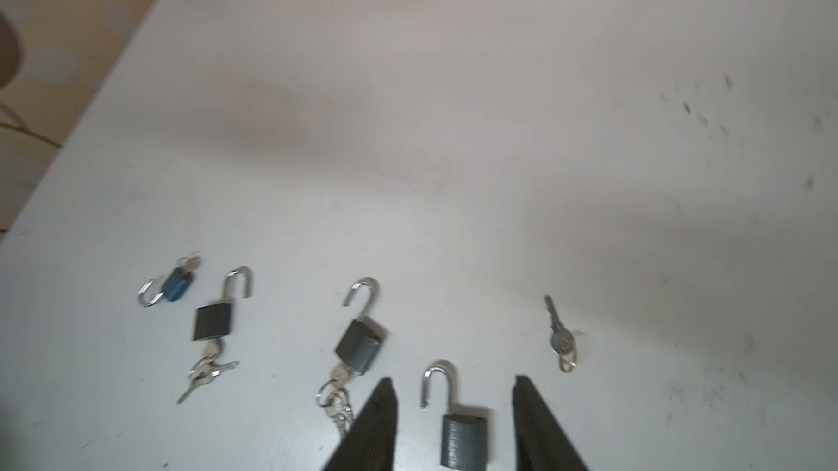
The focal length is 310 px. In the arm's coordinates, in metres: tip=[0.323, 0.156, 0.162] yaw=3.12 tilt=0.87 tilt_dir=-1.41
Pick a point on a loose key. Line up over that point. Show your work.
Loose key: pixel (559, 336)
Spot straight below the gripper: (496, 368)
Gap right in the picture ≈ 0.048 m
Gap up in the picture ≈ 0.020 m
Picture right, in the arm's axes = (cos(yaw), sin(yaw)) = (cos(3.12), sin(3.12)) = (-1.000, 0.022)
Picture up, in the arm's axes = (-sin(yaw), cos(yaw)) = (-0.022, -1.000)
Move = gap right * picture right + gap up * picture up = 0.048 * (-1.000, 0.022) + 0.020 * (-0.022, -1.000) = (-0.048, -0.019) m
Goal = tip + move = (0.323, 0.156) + (-0.048, -0.019) = (0.275, 0.137) m
Distance to move = sqrt((-0.048)^2 + (-0.019)^2) = 0.052 m
Lined up to begin with (within 0.02 m)? 0.052 >= 0.02, so no
